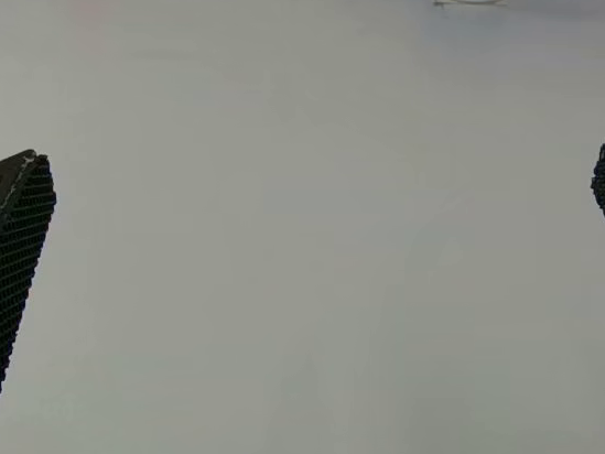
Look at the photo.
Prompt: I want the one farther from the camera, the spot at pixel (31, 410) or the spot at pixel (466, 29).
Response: the spot at pixel (466, 29)

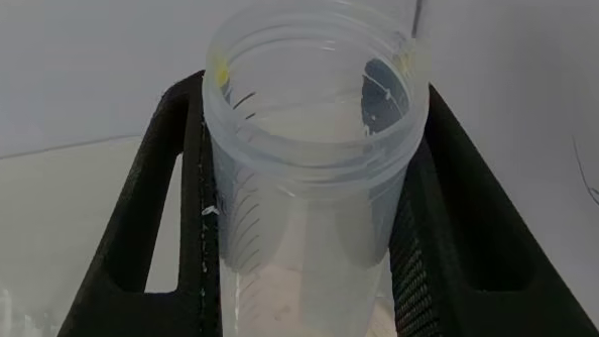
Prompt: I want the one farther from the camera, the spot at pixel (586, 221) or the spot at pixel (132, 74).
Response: the spot at pixel (132, 74)

